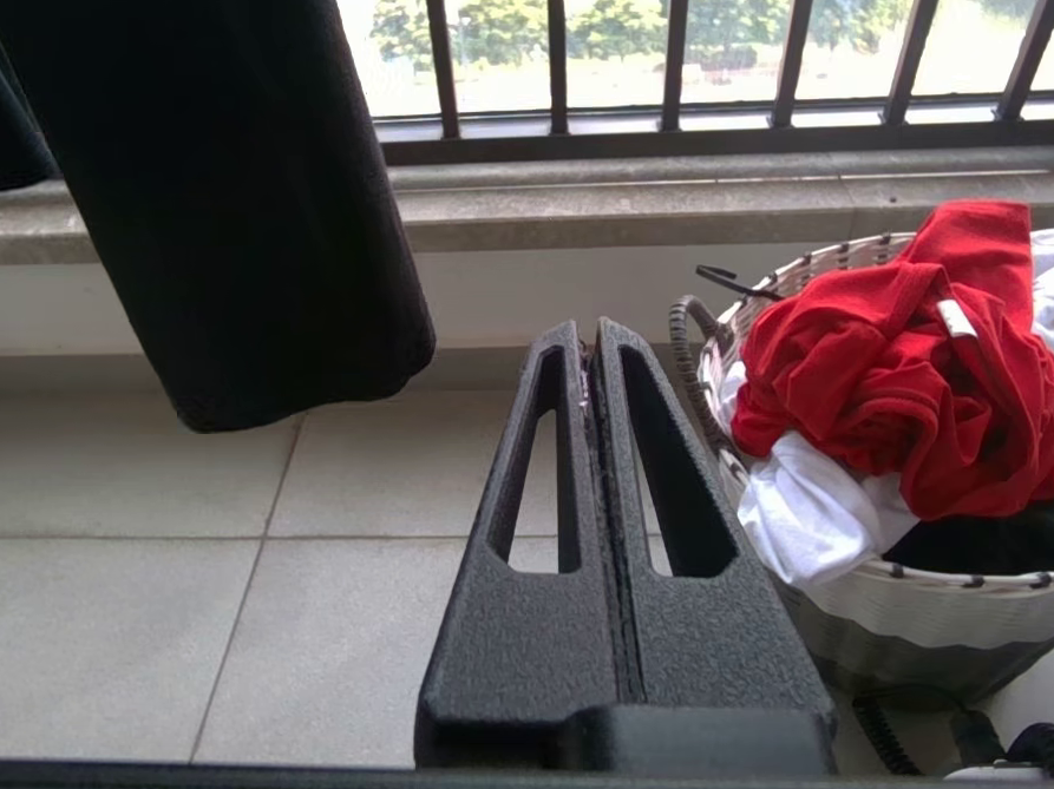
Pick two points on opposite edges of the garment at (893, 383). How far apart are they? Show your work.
True span ≈ 16.3 cm
Opposite edges: (868, 267), (923, 517)
Span in the image = √((923 − 868)² + (517 − 267)²) = 256 px
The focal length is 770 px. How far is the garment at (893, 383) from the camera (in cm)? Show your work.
Distance = focal length × true span / span in the image = 770 × 16.3 / 256 = 49.0 cm
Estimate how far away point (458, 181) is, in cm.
92.0
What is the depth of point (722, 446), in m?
0.55
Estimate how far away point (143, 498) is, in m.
0.95
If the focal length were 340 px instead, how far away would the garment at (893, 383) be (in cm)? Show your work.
Distance = focal length × true span / span in the image = 340 × 16.3 / 256 = 21.6 cm
